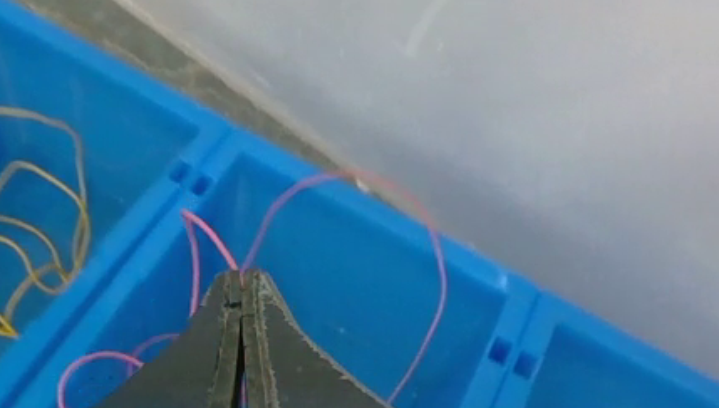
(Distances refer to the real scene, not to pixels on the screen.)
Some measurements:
[INFO] line length the spot at pixel (493, 160) to the spot at pixel (61, 138): 23.9 cm
[INFO] the spot at pixel (517, 331) depth value: 30.8 cm
[INFO] the spot at pixel (580, 234) range from camera: 39.7 cm
